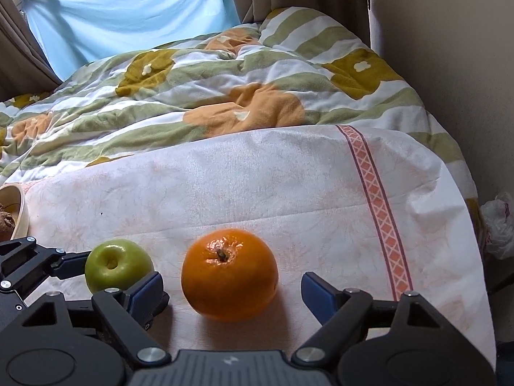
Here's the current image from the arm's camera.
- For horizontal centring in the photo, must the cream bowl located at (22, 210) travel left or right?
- Right.
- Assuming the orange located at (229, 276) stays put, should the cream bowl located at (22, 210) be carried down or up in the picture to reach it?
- Down.
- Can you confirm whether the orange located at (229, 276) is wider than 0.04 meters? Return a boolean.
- True
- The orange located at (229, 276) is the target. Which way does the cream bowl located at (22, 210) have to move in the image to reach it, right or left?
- Right.
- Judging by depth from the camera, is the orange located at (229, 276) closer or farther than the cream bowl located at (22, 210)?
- Closer.
